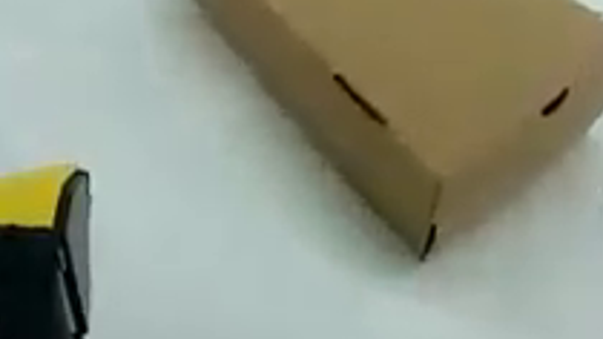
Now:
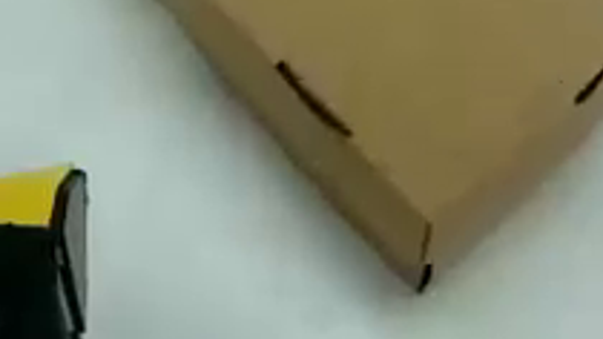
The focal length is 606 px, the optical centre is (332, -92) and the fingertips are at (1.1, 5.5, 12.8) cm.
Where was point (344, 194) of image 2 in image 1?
[368, 181]
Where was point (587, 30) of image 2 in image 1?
[552, 61]
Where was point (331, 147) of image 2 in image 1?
[366, 137]
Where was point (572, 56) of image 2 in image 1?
[544, 80]
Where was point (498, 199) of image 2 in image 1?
[492, 192]
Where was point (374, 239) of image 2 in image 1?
[389, 217]
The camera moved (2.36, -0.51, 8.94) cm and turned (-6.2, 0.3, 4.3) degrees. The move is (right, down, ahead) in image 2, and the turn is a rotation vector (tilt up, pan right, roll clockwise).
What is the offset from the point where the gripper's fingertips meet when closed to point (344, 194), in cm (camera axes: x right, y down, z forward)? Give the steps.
Match in image 1: (368, 181)
Lens distortion: significant, but it mostly cancels in the depth
Corrected for the turn = (368, 181) rotated by (6.2, -0.3, -4.3) degrees = (381, 102)
Disparity in y = 102 - 194 = -92 px
Pixels from centre = 102 - (-92) = 194 px
Depth = (focal length * move down - pixels from centre * move ahead) / disparity = (606 * (-0.51) - 194 * 8.94) / (-92) = (-309.06 - 1734.36) / (-92) = -2043.42 / (-92) = 22.2 cm
Right of the camera: about 0.5 cm
Down from the camera: about 11.3 cm
From the fingertips = (right, down, depth) - fingertips = (0.5, 11.3, 22.2) - (1.1, 5.5, 12.8) = (-0.6, 5.8, 9.4) cm
Between the fingers? no
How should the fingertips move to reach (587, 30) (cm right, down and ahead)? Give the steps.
Match in image 1: (552, 61)
Lens distortion: too large to triangulate
Depth by eye: about 21.0 cm
Right of the camera: about 9.6 cm
Down from the camera: about 4.5 cm
From the fingertips = (right, down, depth) - fingertips = (9.6, 4.5, 21.0) - (1.1, 5.5, 12.8) = (8.5, -1.0, 8.2) cm
Between the fingers? no
